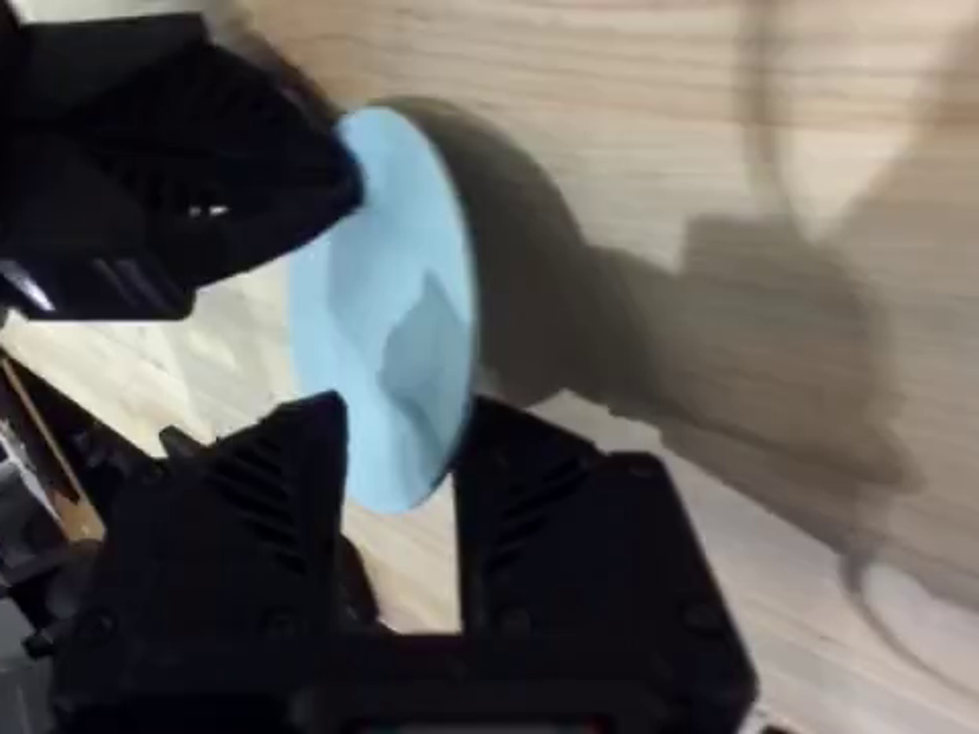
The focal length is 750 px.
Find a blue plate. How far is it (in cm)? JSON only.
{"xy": [382, 276], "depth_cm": 21.4}
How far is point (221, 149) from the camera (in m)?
0.208
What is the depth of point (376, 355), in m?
0.220
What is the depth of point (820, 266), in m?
0.145
